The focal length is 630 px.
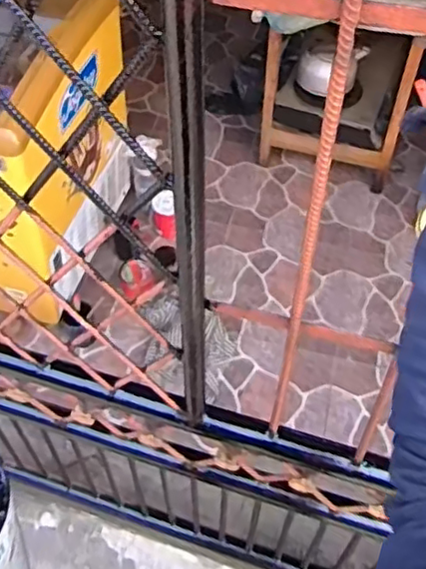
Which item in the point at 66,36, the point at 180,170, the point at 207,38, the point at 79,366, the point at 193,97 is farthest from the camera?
the point at 207,38

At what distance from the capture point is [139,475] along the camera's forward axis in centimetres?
160.2

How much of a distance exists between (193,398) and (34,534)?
1040mm

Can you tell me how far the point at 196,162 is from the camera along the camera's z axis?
0.567m

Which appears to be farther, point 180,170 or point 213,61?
point 213,61

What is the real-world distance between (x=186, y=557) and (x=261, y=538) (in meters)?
0.285

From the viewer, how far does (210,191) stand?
2.218 meters

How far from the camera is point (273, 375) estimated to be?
1.822m

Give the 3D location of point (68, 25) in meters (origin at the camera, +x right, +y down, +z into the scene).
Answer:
(-0.337, -0.601, 1.384)

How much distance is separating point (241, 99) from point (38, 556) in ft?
5.323

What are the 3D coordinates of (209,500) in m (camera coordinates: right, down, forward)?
(-0.013, 0.486, 1.568)

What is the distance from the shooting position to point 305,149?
6.981ft

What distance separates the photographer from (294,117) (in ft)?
6.780

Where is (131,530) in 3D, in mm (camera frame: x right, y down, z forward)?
(-215, 618, 1748)

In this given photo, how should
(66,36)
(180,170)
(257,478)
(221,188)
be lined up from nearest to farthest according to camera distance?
(180,170), (257,478), (66,36), (221,188)

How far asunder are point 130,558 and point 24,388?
782 mm

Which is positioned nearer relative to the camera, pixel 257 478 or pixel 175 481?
pixel 257 478

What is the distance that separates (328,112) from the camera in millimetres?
476

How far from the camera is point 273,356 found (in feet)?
6.083

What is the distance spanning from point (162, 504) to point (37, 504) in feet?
1.310

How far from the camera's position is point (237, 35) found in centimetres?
259.1

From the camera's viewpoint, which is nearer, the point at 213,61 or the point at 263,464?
the point at 263,464

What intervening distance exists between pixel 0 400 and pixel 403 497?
1.054 meters
